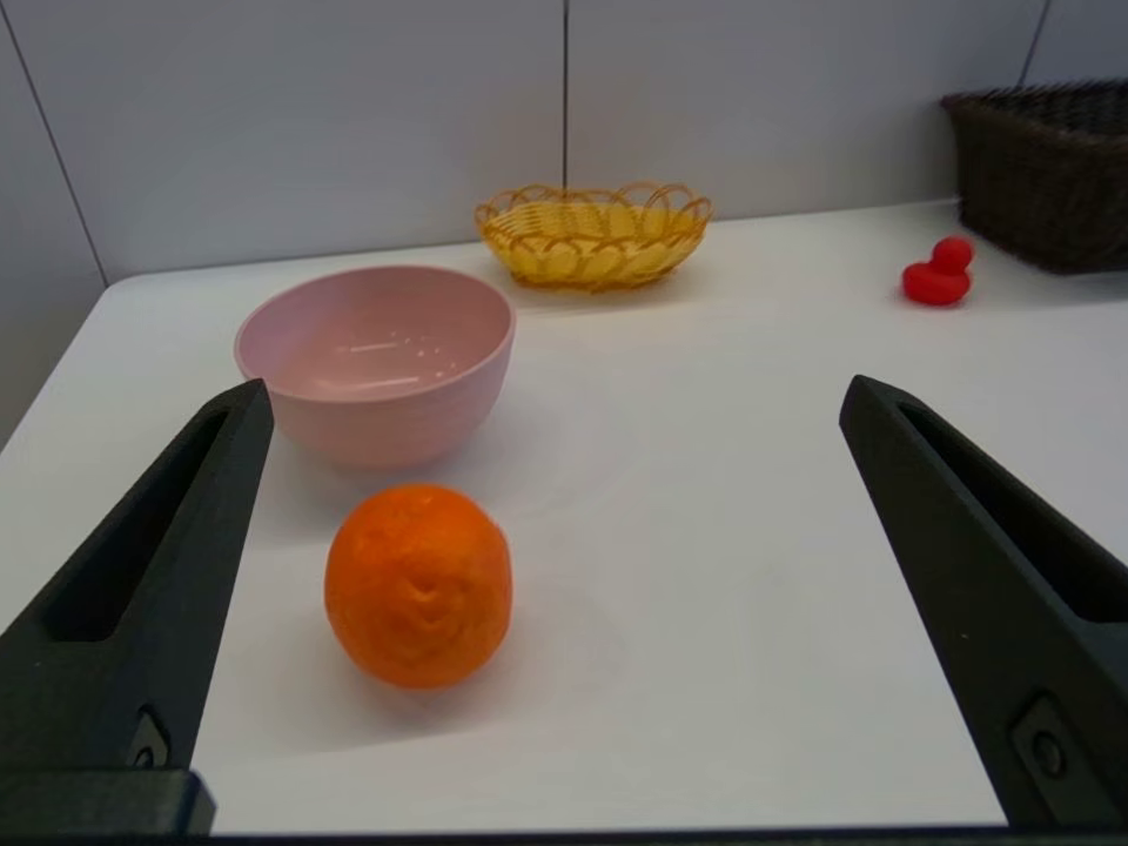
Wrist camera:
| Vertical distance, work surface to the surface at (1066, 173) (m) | 0.079 |
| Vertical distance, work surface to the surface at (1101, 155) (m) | 0.098 |
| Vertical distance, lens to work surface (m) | 0.268 |
